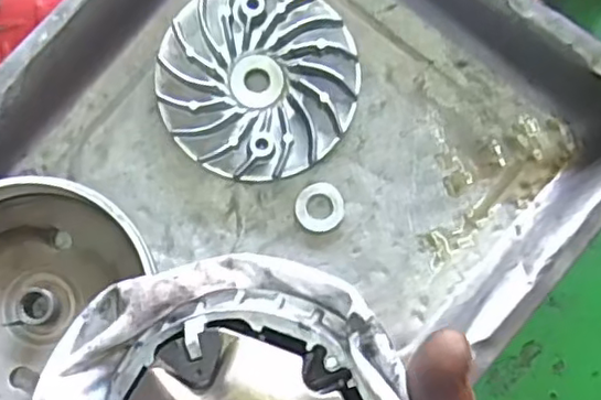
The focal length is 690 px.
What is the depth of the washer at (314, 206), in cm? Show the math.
Endpoints: (318, 182), (318, 234)
Physical size ≈ 3.0 cm
Size in pixels = 234 - 182 = 52 px
Distance from the camera = focal length × physical size / size in pixels = 690 × 3.0 / 52 = 39.8 cm
